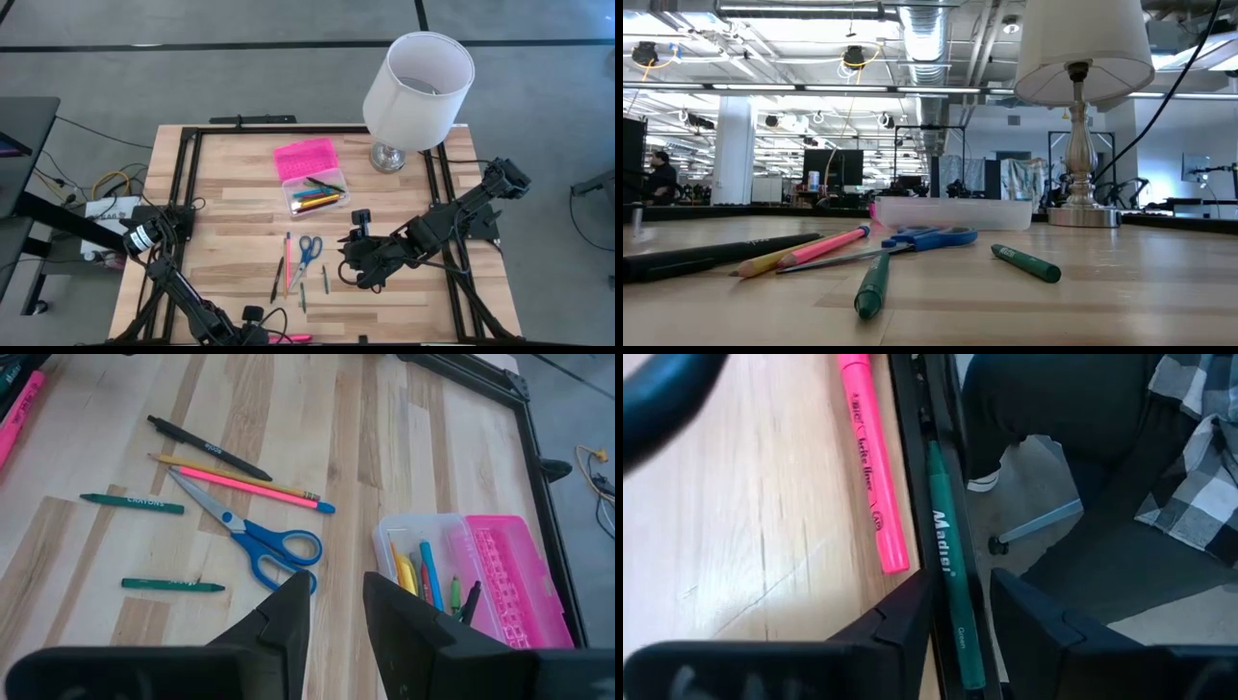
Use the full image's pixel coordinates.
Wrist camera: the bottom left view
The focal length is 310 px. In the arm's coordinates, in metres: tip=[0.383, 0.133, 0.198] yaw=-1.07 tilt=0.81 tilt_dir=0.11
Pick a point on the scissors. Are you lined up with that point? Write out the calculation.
Scissors: at (269, 541)
Where the gripper would land if lowered straight down: (234, 625)
Gap right in the picture ~ 0.028 m
Gap up in the picture ~ 0.084 m
Picture right, in the arm's axes = (cos(yaw), sin(yaw)) = (cos(-1.07), sin(-1.07)) = (0.480, -0.877)
Picture up, in the arm's axes = (-sin(yaw), cos(yaw)) = (0.877, 0.480)
Move = gap right * picture right + gap up * picture up = 0.028 * (0.480, -0.877) + 0.084 * (0.877, 0.480) = (0.087, 0.016) m
New position = tip + move = (0.383, 0.133) + (0.087, 0.016) = (0.470, 0.149) m
Distance to move = sqrt(0.087**2 + 0.016**2) = 0.088 m
Lined up (within 0.02 m)? 0.088 >= 0.02, so no
